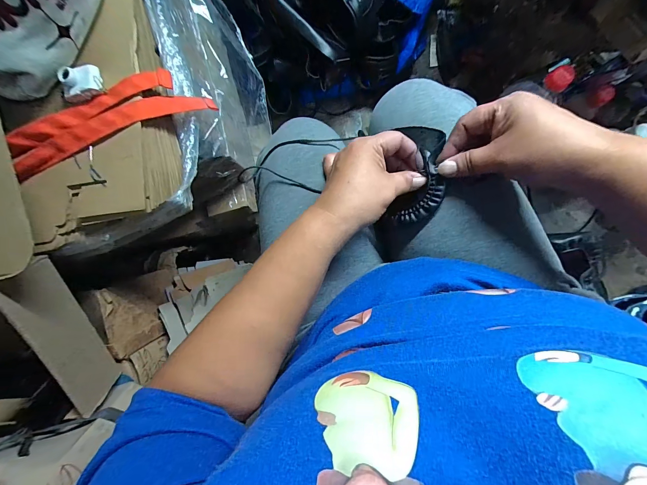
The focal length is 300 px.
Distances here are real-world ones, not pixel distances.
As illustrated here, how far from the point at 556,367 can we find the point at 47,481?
45.7cm

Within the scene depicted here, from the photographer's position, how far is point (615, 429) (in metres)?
0.105

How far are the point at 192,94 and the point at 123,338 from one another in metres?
0.361

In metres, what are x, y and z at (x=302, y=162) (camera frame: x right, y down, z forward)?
(-0.023, -0.089, 0.327)

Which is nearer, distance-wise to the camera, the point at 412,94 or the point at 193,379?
the point at 193,379

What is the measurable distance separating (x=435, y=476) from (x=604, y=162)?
228mm

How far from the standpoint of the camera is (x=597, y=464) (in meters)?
0.102

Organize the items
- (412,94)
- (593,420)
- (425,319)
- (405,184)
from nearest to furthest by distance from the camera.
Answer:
(593,420) < (425,319) < (405,184) < (412,94)

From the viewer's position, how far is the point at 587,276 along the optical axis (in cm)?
48.4

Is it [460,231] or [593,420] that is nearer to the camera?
[593,420]

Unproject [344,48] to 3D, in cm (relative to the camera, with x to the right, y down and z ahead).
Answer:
(4.0, -37.8, 57.5)

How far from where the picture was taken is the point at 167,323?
51.8 cm

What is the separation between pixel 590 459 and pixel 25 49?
52.4 cm

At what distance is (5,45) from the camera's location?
11.58 inches

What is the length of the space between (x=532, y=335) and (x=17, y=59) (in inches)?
20.09

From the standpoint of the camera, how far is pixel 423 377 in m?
0.149

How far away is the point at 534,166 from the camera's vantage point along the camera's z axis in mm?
230

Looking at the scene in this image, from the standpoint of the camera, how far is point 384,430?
13.4 cm

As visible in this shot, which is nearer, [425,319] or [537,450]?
[537,450]

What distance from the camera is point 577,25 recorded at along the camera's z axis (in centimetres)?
42.9

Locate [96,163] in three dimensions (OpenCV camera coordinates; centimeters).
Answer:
(-25.5, -9.0, 33.3)

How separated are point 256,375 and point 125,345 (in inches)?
12.58

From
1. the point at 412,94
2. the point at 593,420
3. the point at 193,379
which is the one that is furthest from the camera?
the point at 412,94
